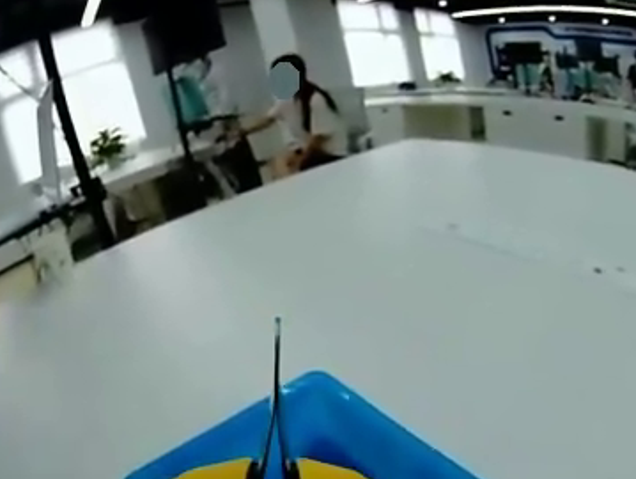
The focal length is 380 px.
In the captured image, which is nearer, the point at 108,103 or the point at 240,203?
the point at 240,203

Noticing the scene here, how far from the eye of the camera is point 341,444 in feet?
0.606

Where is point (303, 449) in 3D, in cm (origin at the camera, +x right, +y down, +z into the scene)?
(-0.5, 12.1, 19.1)

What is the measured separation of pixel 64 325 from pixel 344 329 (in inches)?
13.75

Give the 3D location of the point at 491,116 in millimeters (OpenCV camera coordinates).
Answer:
(1274, -909, 2408)

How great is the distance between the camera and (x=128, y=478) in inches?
5.13

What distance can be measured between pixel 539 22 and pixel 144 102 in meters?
6.099

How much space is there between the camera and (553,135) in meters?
2.074

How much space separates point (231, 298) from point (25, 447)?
25.8 cm

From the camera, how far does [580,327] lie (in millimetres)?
255

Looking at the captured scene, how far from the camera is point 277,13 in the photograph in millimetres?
3511

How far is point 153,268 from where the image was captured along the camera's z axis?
1.636ft

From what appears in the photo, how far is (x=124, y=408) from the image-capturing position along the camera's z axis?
0.245 metres

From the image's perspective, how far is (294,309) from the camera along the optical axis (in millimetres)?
350

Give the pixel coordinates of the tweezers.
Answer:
[277, 376]

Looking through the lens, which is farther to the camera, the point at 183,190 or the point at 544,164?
the point at 183,190

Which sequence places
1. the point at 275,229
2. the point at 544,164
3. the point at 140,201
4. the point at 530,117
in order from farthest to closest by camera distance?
the point at 140,201
the point at 530,117
the point at 544,164
the point at 275,229

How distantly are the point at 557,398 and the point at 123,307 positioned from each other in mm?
454
